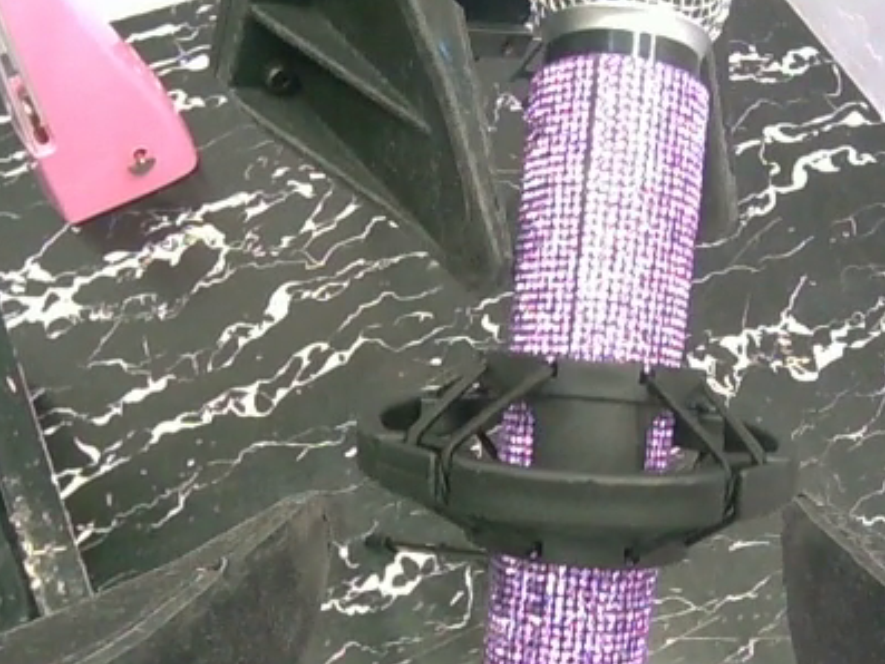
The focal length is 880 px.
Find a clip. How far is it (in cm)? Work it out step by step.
Pixel: (101, 128)
Edge pixels: (6, 98), (124, 41)
Span in pixels = sqrt((124 - 6)^2 + (98 - 41)^2) = 131 px
Physical span: about 8.5 cm
Depth = focal length * physical span / span in pixels = 880 * 8.5 / 131 = 57.1 cm
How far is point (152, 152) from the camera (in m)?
0.638
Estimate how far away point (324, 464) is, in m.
0.584
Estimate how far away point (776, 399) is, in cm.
63.2
